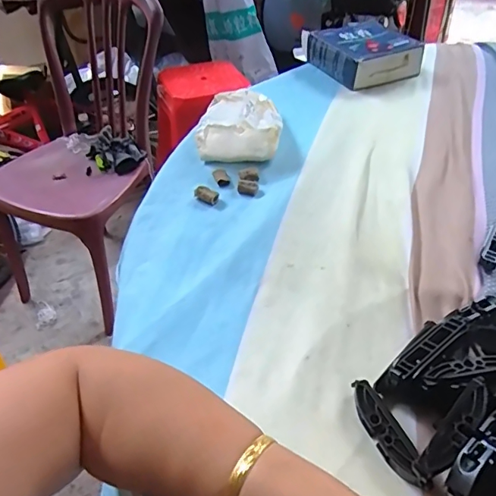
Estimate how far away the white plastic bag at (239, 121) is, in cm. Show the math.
Endpoints: (197, 126), (282, 126)
Physical size ≈ 11.6 cm
Size in the image = 282 - 197 = 85 px
Focal length ≈ 470 px
Depth = focal length * physical size / size in the image = 470 * 11.6 / 85 = 64.1 cm
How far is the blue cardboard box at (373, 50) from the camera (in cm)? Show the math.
Endpoints: (312, 65), (423, 42)
Physical size ≈ 19.1 cm
Size in the image = sqrt((423 - 312)^2 + (65 - 42)^2) = 113 px
Depth = focal length * physical size / size in the image = 470 * 19.1 / 113 = 79.4 cm
